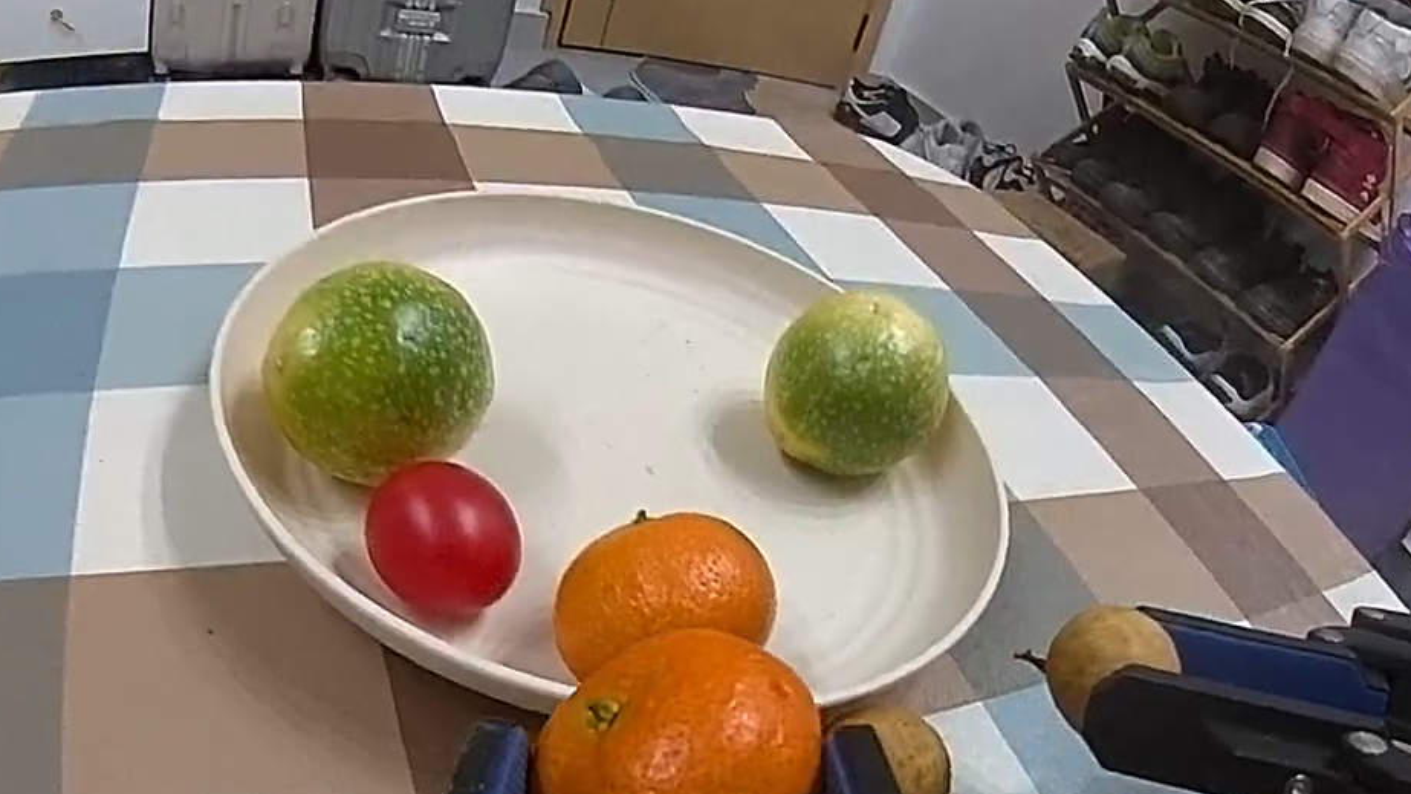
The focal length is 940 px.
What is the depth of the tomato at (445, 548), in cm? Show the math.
True span ≈ 3.8 cm
Edges: (406, 464), (479, 618)
Span in pixels = √((479 − 406)² + (618 − 464)²) = 170 px
Depth = focal length × true span ÷ span in pixels = 940 × 3.8 ÷ 170 = 21.0 cm
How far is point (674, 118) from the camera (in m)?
0.534
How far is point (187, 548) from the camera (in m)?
0.211
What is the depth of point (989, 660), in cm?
26.1
